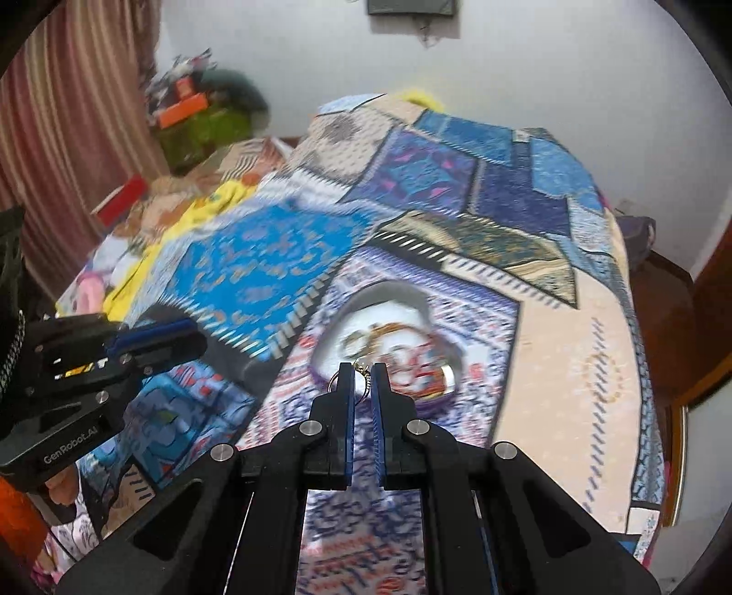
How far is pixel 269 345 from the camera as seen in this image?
218mm

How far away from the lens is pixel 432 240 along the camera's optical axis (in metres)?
0.286

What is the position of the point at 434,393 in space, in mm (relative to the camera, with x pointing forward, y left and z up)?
(161, -47, -55)

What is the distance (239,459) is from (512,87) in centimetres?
147.5

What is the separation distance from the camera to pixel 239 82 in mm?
1101

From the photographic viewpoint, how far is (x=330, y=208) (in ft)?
1.418

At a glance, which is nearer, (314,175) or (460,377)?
(460,377)

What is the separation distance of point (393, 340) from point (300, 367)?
76 millimetres

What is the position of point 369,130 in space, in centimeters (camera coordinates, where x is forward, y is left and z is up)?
(53.4, -2.7, 37.6)

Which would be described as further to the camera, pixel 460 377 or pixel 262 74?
pixel 262 74

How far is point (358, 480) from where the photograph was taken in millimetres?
149

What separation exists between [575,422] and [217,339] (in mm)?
311

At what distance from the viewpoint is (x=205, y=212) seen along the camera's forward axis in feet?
1.645

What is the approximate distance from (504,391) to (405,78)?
1416 mm

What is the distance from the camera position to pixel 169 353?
12.0cm

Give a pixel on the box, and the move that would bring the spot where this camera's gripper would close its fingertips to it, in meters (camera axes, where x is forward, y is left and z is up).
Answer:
(361, 311), offset (0.081, -0.002, 0.030)

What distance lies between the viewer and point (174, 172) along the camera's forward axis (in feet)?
4.560

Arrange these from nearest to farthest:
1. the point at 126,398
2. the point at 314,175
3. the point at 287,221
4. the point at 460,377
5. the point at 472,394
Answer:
the point at 126,398 < the point at 460,377 < the point at 472,394 < the point at 287,221 < the point at 314,175
